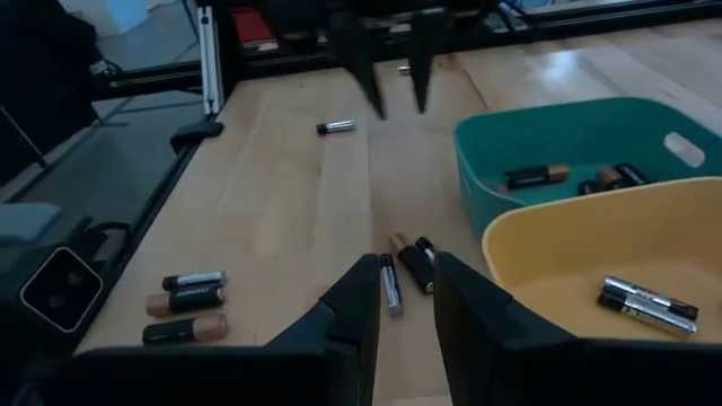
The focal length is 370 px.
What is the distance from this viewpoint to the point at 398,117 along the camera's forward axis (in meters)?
0.416

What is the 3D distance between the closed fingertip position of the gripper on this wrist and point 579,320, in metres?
0.151

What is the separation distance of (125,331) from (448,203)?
0.246 metres

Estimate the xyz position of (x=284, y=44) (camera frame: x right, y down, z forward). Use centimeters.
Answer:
(-6.6, -13.3, 30.4)

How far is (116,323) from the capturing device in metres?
0.245

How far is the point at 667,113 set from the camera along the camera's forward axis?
25.6 centimetres

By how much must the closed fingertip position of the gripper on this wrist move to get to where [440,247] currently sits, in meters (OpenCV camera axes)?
(0.043, 0.012, 0.153)

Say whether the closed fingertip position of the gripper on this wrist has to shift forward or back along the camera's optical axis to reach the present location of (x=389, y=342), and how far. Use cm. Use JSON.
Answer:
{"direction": "forward", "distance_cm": 10.2}

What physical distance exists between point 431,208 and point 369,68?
0.399 feet

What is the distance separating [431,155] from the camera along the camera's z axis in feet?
1.155

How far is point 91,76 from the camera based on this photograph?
586mm

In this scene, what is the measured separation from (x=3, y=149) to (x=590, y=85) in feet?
10.287

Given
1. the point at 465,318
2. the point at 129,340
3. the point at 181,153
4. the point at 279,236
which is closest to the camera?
the point at 465,318

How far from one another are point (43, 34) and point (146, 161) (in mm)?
1904

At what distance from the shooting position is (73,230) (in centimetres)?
25.5

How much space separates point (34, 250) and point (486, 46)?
0.569m

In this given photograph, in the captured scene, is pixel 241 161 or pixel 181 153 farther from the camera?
pixel 181 153

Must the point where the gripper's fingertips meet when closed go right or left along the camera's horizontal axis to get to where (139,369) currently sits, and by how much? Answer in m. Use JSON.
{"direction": "left", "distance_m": 0.033}

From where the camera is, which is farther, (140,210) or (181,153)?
(181,153)

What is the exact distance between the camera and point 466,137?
10.98 inches

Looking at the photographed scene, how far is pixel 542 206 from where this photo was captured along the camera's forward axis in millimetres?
195

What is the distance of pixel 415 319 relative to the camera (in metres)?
0.220

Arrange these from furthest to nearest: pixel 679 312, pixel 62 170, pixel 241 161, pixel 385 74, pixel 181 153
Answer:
pixel 62 170
pixel 385 74
pixel 181 153
pixel 241 161
pixel 679 312

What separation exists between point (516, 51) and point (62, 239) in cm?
56.3

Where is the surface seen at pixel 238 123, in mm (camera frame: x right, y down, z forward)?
(-157, -101, 457)

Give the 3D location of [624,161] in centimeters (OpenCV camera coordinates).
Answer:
(20.6, -3.4, 28.9)

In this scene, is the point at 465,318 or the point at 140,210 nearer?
the point at 465,318
